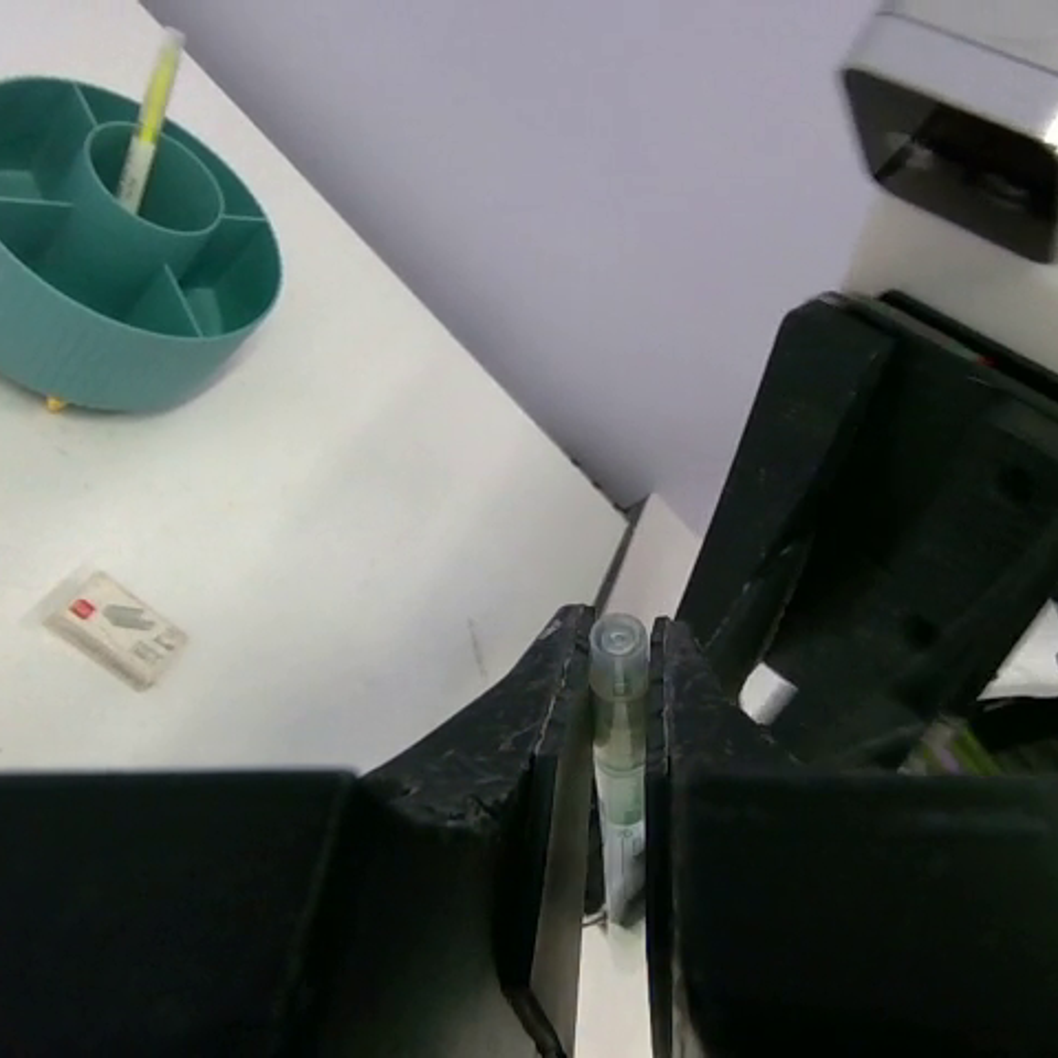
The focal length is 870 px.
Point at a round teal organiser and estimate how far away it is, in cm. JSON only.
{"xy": [146, 318], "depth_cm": 43.5}
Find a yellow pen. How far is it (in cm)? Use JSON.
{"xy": [166, 67], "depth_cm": 39.9}
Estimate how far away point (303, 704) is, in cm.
48.5
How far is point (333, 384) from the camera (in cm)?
59.8
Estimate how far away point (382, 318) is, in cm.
66.2
